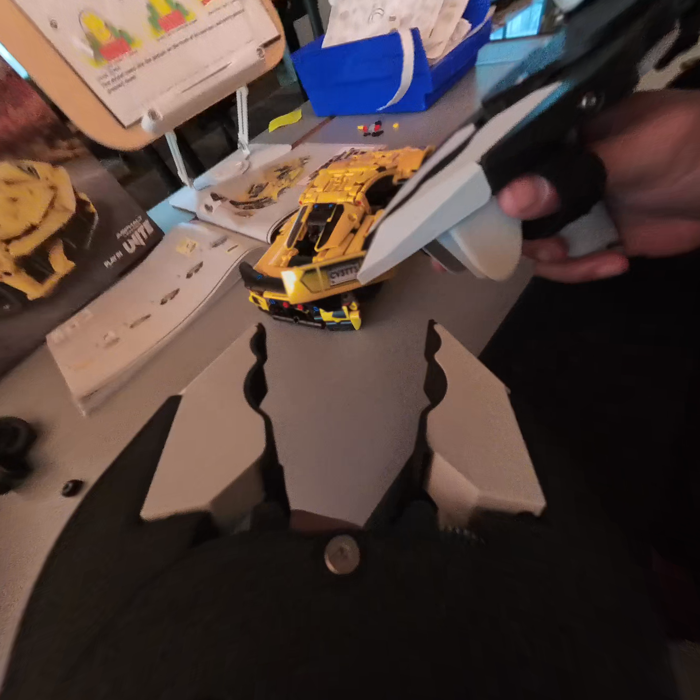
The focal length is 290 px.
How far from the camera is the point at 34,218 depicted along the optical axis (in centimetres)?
35.9

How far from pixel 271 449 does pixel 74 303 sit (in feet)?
1.64

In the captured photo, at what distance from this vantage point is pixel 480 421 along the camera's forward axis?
80 mm

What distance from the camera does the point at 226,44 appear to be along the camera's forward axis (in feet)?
1.37

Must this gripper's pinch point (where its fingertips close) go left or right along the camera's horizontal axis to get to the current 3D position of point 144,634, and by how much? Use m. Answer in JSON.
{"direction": "left", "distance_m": 0.029}

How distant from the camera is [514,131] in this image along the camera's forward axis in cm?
10.6

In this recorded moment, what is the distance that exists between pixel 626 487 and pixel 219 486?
176 millimetres

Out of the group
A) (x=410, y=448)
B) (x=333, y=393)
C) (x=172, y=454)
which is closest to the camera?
(x=172, y=454)

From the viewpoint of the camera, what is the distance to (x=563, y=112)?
0.10 meters

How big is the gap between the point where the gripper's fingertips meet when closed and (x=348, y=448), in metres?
0.10

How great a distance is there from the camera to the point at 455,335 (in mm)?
231

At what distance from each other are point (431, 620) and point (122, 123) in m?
0.55

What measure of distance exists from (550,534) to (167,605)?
0.07 m

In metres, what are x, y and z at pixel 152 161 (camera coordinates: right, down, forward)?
(-1.095, -1.042, 1.626)

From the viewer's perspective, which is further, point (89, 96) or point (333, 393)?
point (89, 96)

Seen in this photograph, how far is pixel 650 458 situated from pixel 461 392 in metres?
0.13

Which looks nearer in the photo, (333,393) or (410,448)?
(410,448)

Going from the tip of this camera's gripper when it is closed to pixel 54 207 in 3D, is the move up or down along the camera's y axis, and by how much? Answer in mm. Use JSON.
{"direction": "up", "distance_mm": 165}

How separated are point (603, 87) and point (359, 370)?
0.19 meters

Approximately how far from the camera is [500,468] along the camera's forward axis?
0.07 meters

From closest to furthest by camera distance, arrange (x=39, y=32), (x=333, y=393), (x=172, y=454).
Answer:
(x=172, y=454)
(x=333, y=393)
(x=39, y=32)

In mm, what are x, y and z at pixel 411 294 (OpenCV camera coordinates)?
(56, -51, 268)

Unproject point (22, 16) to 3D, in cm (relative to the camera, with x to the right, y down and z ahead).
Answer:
(-35.3, -35.9, 31.6)

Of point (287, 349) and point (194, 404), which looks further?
point (287, 349)

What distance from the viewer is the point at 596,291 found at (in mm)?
197

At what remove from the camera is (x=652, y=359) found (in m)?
0.16

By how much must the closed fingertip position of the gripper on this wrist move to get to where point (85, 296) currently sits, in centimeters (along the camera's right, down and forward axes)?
(-37.4, -6.1, 26.3)
